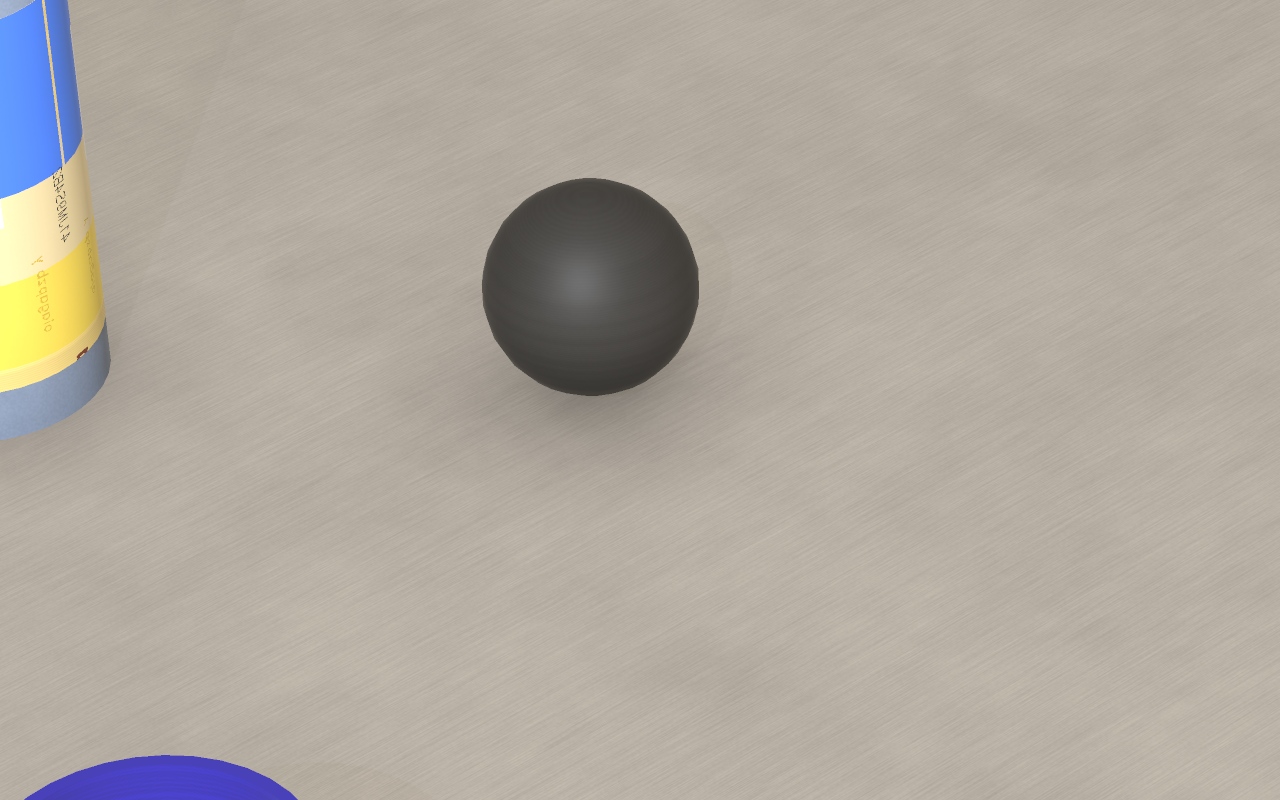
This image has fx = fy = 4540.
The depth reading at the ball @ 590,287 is 115.5 cm.
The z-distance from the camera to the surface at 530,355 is 116.8 cm.
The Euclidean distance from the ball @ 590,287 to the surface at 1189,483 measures 16.0 cm.
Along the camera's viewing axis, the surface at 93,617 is 112.2 cm out.
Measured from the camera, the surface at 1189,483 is 115.3 cm away.
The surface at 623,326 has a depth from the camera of 115.9 cm.
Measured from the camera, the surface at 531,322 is 116.1 cm away.
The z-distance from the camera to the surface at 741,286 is 123.3 cm.
